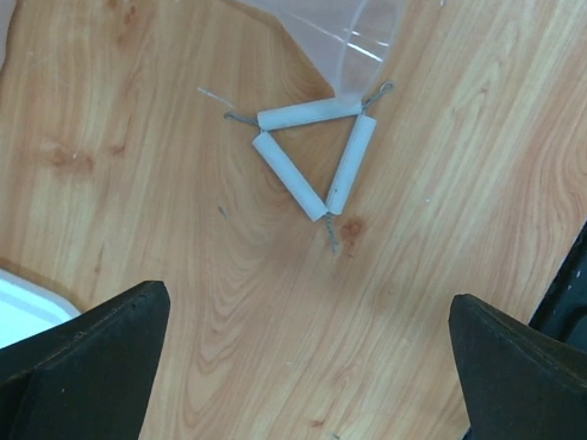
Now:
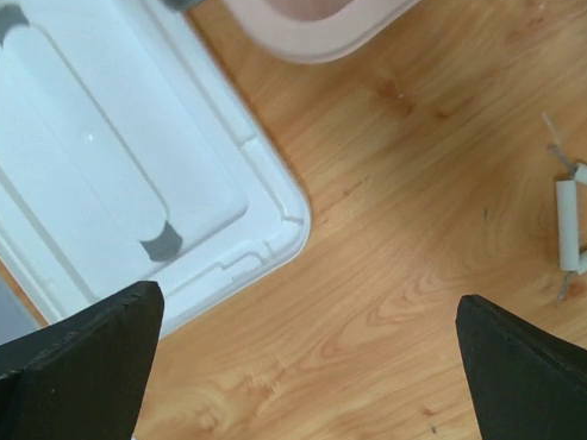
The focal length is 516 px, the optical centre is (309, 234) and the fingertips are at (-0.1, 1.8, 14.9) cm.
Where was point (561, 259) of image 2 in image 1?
[307, 212]
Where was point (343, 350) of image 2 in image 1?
[202, 410]
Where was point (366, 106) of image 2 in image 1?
[54, 183]
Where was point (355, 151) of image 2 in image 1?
[76, 228]
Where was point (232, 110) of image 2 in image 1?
out of view
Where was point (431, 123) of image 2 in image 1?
[116, 162]
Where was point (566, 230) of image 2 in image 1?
[290, 182]
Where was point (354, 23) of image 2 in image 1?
out of view
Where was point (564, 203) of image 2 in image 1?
[272, 158]
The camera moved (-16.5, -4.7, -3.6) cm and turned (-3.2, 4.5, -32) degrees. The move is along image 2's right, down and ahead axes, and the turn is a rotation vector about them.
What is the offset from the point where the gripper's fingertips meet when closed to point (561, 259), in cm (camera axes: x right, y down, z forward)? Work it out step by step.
In image 1: (307, 212)
Lens distortion: small
Without the rotation = (307, 212) rotated by (3.2, -4.5, 32) degrees = (288, 176)
Shift in x = 288 − 561 = -273 px
Pixels from centre = 288 − 309 = -21 px
Depth = (focal length × move right − pixels from centre × move ahead) / shift = (516 × (-16.5) − (-21) × (-3.6)) / (-273) = (-8514 − 75.6) / (-273) = -8589.6 / (-273) = 31.5 cm
Right of the camera = (x − centre x) × depth / focal length = (561 − 309) × 31.5 / 516 = 15.4 cm
Down from the camera = (y − centre y) × depth / focal length = (259 − 234) × 31.5 / 516 = 1.5 cm
From the fingertips = (right, down, depth) − fingertips = (15.4, 1.5, 31.5) − (-0.1, 1.8, 14.9) = (15.5, -0.3, 16.6) cm
Is that point where the fingertips would close? no
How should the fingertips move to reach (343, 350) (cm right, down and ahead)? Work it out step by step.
In image 1: (202, 410)
Lens distortion: small
Without the rotation = (202, 410) rotated by (3.2, -4.5, 32) degrees = (92, 289)
Shift in x = 92 − 343 = -251 px
Pixels from centre = 92 − 309 = -217 px
Depth = (focal length × move right − pixels from centre × move ahead) / shift = (516 × (-16.5) − (-217) × (-3.6)) / (-251) = (-8514 − 781.2) / (-251) = -9295.2 / (-251) = 37.0 cm
Right of the camera = (x − centre x) × depth / focal length = (343 − 309) × 37.0 / 516 = 2.4 cm
Down from the camera = (y − centre y) × depth / focal length = (350 − 234) × 37.0 / 516 = 8.3 cm
From the fingertips = (right, down, depth) − fingertips = (2.4, 8.3, 37.0) − (-0.1, 1.8, 14.9) = (2.5, 6.5, 22.1) cm
Is that point where the fingertips would close? no
